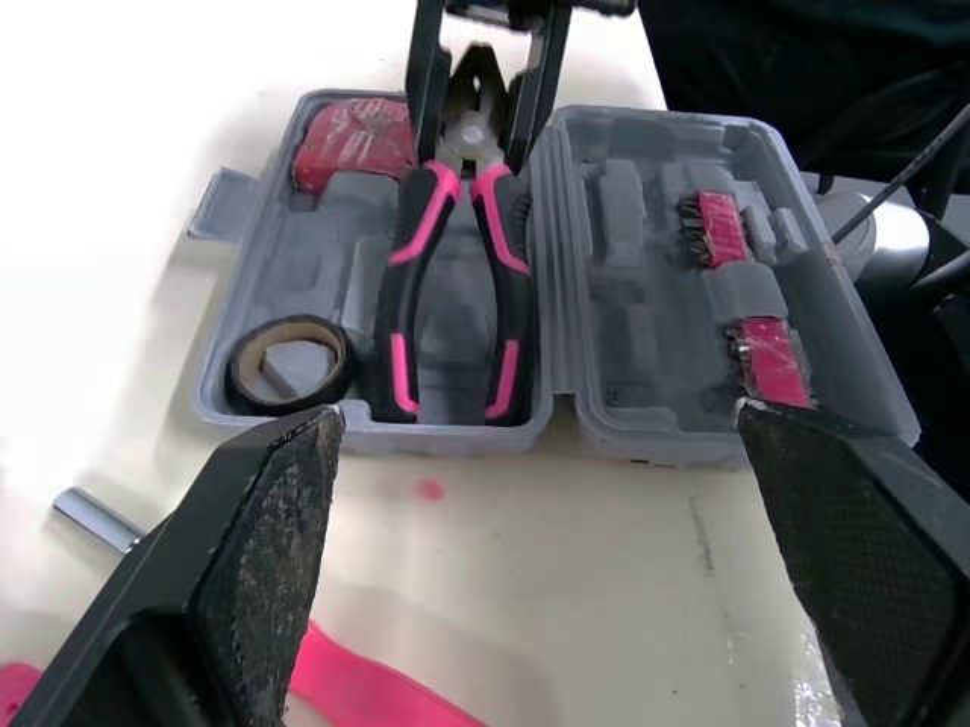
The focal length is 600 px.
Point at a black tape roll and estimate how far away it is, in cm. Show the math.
Location: (288, 329)
Edge pixels: (225, 381), (352, 349)
Apparent size = √((352 − 225)² + (381 − 349)²) = 131 px
Actual size ≈ 4.3 cm
Distance from the camera = focal length × actual size ÷ apparent size = 600 × 4.3 ÷ 131 = 19.7 cm
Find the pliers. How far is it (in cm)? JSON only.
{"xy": [476, 97], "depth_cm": 22.8}
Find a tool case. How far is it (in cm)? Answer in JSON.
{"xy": [634, 317], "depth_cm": 23.4}
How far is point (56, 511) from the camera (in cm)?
18.2
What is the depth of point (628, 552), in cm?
18.7
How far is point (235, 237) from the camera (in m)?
0.241
